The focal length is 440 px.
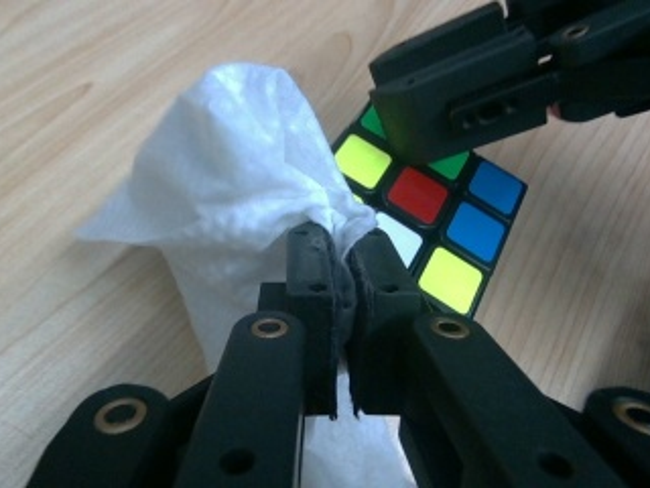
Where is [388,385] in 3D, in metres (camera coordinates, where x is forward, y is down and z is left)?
(0.073, 0.023, -0.010)

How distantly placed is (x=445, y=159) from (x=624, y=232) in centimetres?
13.7

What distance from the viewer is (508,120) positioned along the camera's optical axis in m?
0.113

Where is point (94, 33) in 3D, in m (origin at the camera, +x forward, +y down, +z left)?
(0.196, -0.097, 0.107)

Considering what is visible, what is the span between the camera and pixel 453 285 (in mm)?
117

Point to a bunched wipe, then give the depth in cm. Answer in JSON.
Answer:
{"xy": [228, 192], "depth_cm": 8.7}

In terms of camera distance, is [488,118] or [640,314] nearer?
[488,118]

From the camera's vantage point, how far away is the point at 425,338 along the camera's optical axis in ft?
0.212

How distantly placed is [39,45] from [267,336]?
19.8 centimetres

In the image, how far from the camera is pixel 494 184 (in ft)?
0.440

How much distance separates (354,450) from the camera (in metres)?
0.098

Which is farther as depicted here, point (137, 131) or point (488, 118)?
point (137, 131)

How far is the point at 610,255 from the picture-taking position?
21.0cm

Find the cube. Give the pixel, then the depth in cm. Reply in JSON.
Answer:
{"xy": [441, 218], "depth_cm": 12.5}

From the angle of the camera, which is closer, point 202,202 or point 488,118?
point 202,202

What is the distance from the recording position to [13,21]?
188 mm

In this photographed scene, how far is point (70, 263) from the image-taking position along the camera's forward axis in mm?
149

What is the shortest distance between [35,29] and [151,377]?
6.55 inches

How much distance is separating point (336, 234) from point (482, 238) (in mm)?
54
